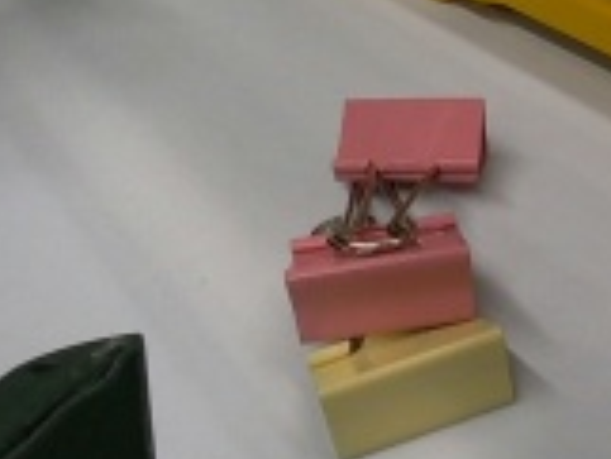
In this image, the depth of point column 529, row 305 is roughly 201 millimeters.
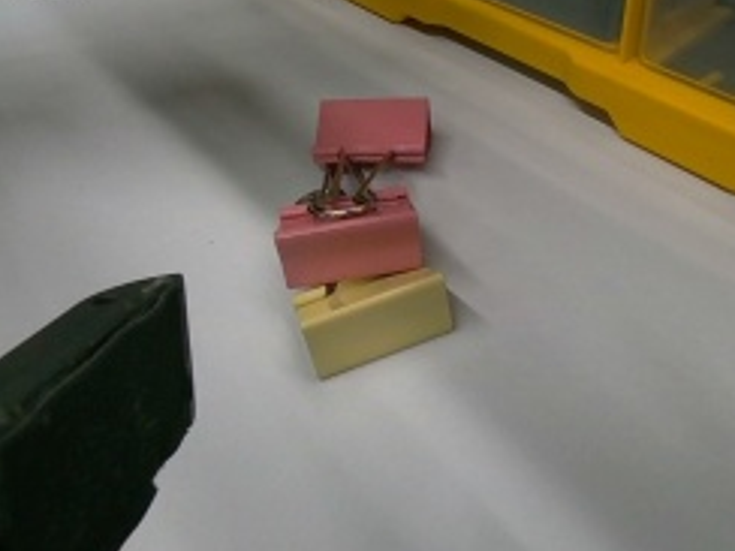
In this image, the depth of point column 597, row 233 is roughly 209 millimeters.
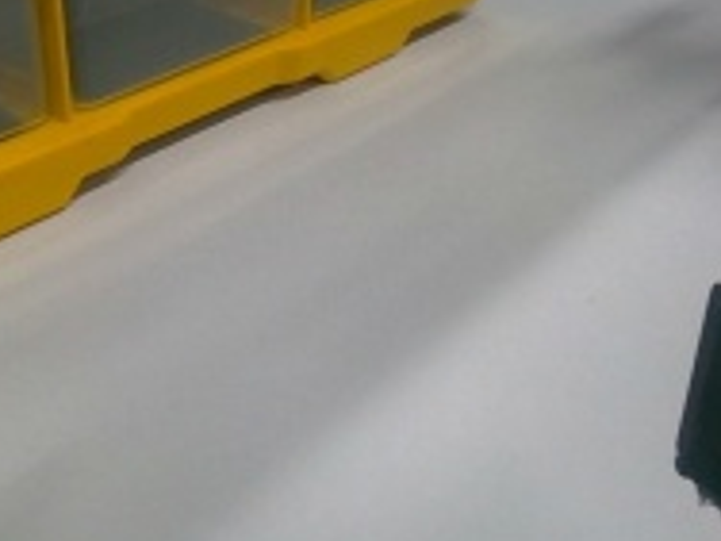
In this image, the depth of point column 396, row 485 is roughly 194 millimeters.
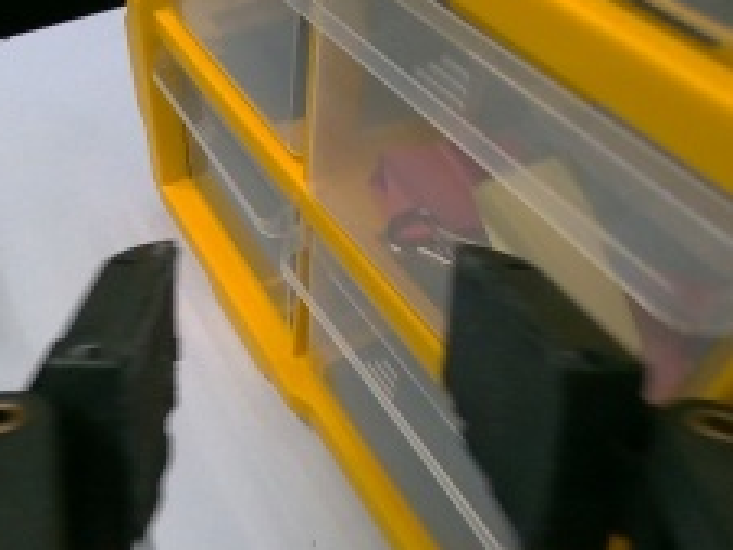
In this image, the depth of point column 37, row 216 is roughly 359 millimeters.
